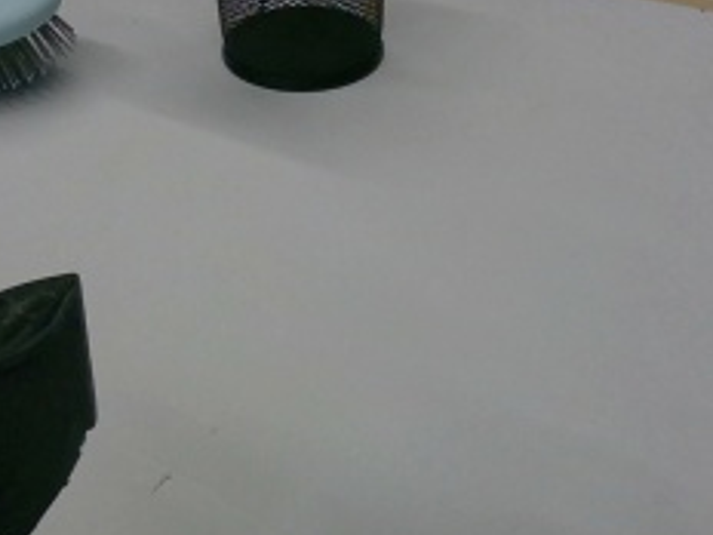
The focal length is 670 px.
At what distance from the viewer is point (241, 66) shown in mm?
320

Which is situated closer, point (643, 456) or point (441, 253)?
point (643, 456)

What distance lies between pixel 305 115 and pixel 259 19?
4.7 centimetres

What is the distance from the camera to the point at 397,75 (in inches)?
13.07

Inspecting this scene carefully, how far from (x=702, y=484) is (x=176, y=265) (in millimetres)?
176

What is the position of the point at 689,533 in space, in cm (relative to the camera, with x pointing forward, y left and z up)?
(17.1, -8.5, -6.8)

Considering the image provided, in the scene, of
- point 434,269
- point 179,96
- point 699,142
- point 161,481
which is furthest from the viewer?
point 179,96

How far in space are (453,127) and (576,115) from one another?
6.0cm

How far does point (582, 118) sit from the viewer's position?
1.004 ft

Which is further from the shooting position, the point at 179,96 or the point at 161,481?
the point at 179,96

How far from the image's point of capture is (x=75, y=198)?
0.260 m

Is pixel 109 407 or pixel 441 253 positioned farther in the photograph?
pixel 441 253

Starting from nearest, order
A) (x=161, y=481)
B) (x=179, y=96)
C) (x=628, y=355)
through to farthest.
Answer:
1. (x=161, y=481)
2. (x=628, y=355)
3. (x=179, y=96)

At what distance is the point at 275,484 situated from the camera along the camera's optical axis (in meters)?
0.179

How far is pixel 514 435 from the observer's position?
0.624 feet

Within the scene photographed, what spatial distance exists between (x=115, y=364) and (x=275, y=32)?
170mm

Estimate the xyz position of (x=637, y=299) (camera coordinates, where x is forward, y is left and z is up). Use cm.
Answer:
(22.8, -9.6, -1.1)

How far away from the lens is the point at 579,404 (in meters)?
0.198

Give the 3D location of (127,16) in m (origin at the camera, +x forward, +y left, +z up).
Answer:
(0.374, 0.130, 0.142)

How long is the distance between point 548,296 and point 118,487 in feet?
0.479

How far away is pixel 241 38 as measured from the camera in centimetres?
31.0

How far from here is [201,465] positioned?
0.182 m

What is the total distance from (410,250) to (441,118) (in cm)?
8.9
